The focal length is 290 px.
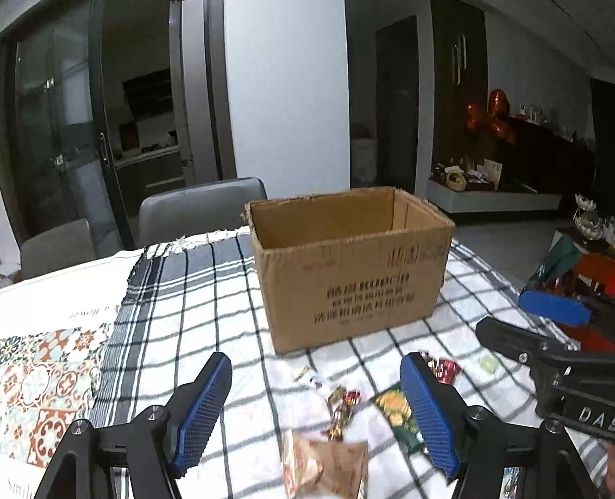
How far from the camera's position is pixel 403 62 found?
243.7cm

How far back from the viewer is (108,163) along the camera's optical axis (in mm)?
1238

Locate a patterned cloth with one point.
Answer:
(28, 389)

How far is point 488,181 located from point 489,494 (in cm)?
281.8

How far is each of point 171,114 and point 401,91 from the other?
8.826 ft

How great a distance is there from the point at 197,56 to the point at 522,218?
11.184 feet

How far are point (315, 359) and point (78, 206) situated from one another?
1.748 m

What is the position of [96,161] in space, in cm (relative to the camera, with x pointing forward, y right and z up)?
(122.9, -118.2, 53.5)

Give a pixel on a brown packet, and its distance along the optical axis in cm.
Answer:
(326, 470), 17.9 cm

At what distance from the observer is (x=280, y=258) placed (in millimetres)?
271

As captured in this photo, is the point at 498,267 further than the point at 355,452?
Yes

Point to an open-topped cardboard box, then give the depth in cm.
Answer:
[347, 269], 29.7 cm

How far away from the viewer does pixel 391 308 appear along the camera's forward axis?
34.7 centimetres

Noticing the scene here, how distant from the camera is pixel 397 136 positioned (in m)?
2.962

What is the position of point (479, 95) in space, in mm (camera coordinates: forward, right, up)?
(2075, 1608, 1541)

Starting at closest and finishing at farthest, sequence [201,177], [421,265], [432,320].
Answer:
[421,265] < [432,320] < [201,177]

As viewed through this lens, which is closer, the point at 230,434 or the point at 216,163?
the point at 230,434

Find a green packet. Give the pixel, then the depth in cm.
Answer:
(400,412), 23.7 cm

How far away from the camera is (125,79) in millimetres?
2517

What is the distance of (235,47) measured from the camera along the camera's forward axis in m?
1.080

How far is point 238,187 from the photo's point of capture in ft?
2.450
